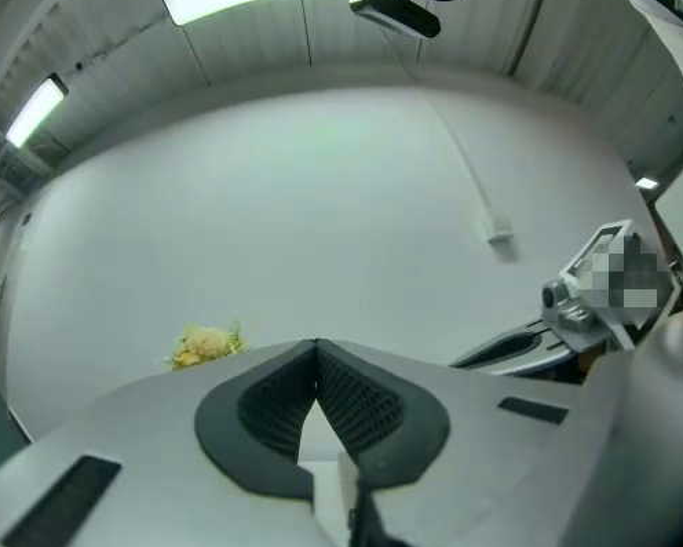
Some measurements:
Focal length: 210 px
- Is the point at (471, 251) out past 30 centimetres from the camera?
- yes
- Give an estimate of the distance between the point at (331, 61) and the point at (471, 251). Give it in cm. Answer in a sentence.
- The point at (331, 61) and the point at (471, 251) are 141.0 centimetres apart.
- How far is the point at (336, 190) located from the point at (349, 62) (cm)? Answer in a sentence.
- A straight line from the point at (336, 190) to the point at (349, 62) would be 108.6 centimetres long.
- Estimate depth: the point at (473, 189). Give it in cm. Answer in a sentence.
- The point at (473, 189) is at a depth of 66.6 centimetres.
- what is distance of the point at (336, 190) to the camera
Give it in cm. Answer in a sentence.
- Relative to the camera, the point at (336, 190) sits at a depth of 65.9 centimetres.
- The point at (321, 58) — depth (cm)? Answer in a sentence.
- The point at (321, 58) is at a depth of 90.4 centimetres.
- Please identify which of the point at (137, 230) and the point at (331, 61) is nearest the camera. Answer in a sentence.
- Checking the point at (137, 230) against the point at (331, 61), the one with less depth is the point at (137, 230).
